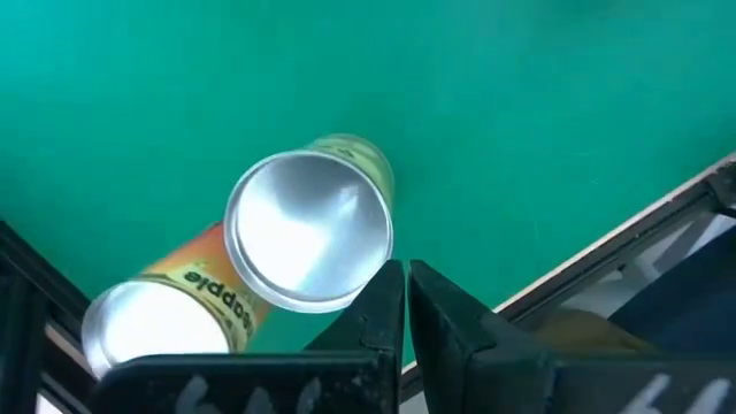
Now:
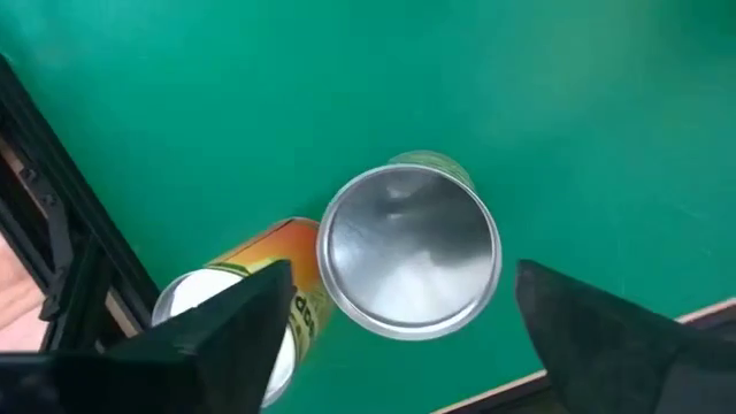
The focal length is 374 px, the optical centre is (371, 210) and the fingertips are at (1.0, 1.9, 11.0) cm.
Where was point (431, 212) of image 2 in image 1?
[326, 193]
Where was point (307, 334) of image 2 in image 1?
[241, 326]
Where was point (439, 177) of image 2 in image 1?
[321, 160]
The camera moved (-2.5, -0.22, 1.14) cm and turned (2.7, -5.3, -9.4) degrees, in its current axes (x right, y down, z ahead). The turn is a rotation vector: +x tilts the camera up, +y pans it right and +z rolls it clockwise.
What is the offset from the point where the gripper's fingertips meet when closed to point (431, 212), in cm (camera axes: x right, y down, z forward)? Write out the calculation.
Match in image 1: (326, 193)
Lens distortion: small
With the camera's turn undone = (326, 193) rotated by (-2.7, 5.3, 9.4) degrees = (363, 206)
Shift in x = 363 - 431 = -68 px
Pixels from centre = 363 - 371 = -8 px
Depth = (focal length × move right - pixels from centre × move ahead) / shift = (374 × (-2.5) - (-8) × 1.14) / (-68) = (-935 - (-9.12)) / (-68) = -925.88 / (-68) = 13.6 cm
Right of the camera = (x - centre x) × depth / focal length = (431 - 371) × 13.6 / 374 = 2.2 cm
Down from the camera = (y - centre y) × depth / focal length = (212 - 210) × 13.6 / 374 = 0.1 cm
Offset = (right, down, depth) - fingertips = (2.2, 0.1, 13.6) - (1.0, 1.9, 11.0) = (1.2, -1.8, 2.6) cm
Is that point where the fingertips would close? no
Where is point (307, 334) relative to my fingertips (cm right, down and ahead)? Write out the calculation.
Match in image 1: (241, 326)
Lens distortion: small
With the camera's turn undone = (241, 326) rotated by (-2.7, 5.3, 9.4) degrees = (259, 322)
Shift in x = 259 - 307 = -48 px
Pixels from centre = 259 - 371 = -112 px
Depth = (focal length × move right - pixels from centre × move ahead) / shift = (374 × (-2.5) - (-112) × 1.14) / (-48) = (-935 - (-127.68)) / (-48) = -807.32 / (-48) = 16.8 cm
Right of the camera = (x - centre x) × depth / focal length = (307 - 371) × 16.8 / 374 = -2.9 cm
Down from the camera = (y - centre y) × depth / focal length = (334 - 210) × 16.8 / 374 = 5.6 cm
Offset = (right, down, depth) - fingertips = (-2.9, 5.6, 16.8) - (1.0, 1.9, 11.0) = (-3.9, 3.7, 5.8) cm
Is that point where the fingertips would close? no
